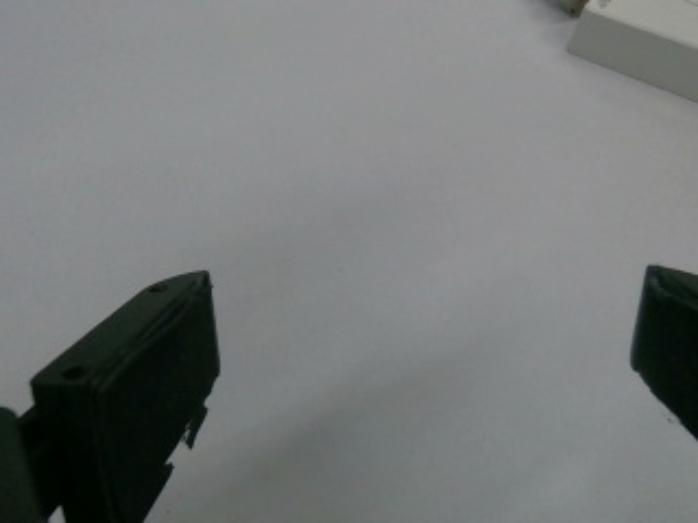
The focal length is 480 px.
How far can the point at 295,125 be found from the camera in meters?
0.208

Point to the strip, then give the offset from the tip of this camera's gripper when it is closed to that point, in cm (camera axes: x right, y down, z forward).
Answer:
(677, 44), offset (13.8, -11.0, 9.9)

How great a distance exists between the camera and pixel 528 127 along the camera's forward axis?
0.686 ft

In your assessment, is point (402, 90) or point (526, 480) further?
point (402, 90)

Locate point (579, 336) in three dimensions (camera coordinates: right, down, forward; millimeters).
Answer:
(74, 24, 148)

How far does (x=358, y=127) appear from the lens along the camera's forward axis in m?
0.208

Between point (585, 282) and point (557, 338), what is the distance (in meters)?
0.027

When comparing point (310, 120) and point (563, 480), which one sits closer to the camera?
point (563, 480)

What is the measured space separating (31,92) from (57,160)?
5.2 centimetres

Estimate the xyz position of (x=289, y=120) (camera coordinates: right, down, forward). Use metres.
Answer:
(-0.026, -0.062, 0.210)

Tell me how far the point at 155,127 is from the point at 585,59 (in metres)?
0.216

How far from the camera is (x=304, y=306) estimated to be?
0.155m

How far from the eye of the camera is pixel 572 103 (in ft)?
0.724

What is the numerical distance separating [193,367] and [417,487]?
73 mm

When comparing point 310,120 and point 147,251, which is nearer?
point 147,251

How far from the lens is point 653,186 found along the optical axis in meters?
0.188

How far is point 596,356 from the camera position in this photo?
14.4cm

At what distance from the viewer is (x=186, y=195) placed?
0.183 meters
